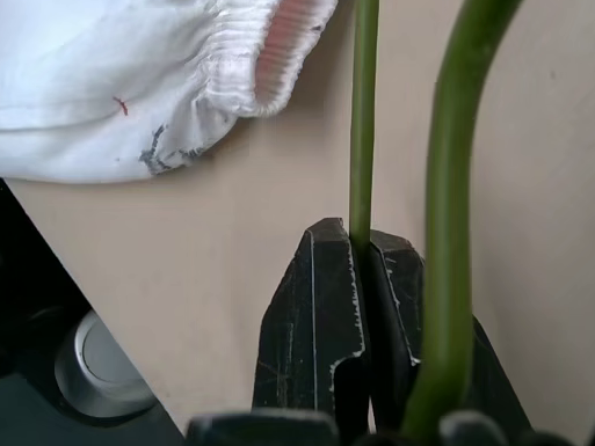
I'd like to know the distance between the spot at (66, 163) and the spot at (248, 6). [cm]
9.1
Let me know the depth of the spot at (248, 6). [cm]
14.7
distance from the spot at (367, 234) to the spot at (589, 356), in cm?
8.7
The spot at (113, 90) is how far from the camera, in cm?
17.1
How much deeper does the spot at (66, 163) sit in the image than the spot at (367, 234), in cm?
9.5
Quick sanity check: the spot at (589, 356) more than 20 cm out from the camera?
no
